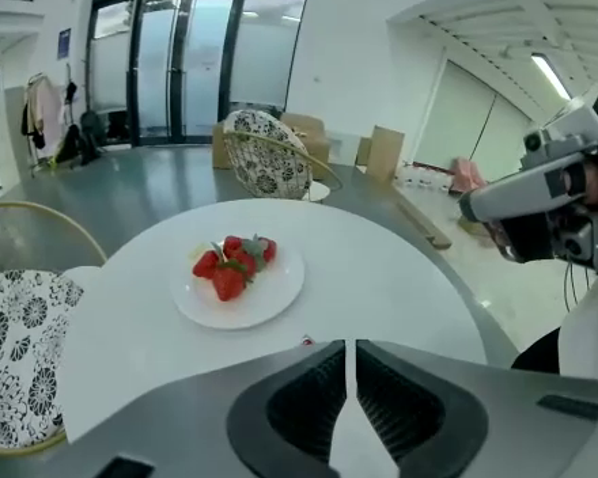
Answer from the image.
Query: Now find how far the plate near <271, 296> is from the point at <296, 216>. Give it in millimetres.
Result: 184 millimetres.
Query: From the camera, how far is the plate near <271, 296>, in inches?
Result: 8.5 inches.
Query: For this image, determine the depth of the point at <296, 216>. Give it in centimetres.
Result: 36.7 centimetres.
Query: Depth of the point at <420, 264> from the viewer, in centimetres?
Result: 28.4 centimetres.
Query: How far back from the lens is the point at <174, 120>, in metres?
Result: 2.916 metres.
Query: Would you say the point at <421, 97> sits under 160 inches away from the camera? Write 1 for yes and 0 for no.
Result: 1
